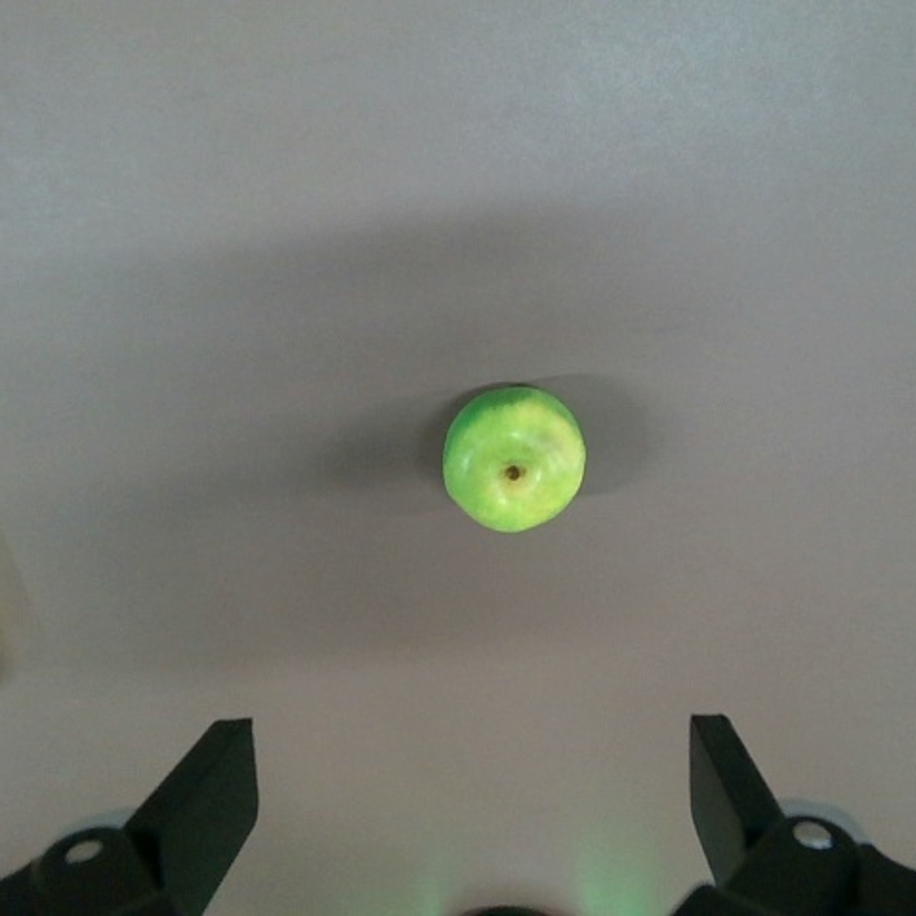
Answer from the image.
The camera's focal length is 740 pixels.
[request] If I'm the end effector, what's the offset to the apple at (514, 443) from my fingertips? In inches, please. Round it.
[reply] right: 0in, up: 2in, forward: 9in
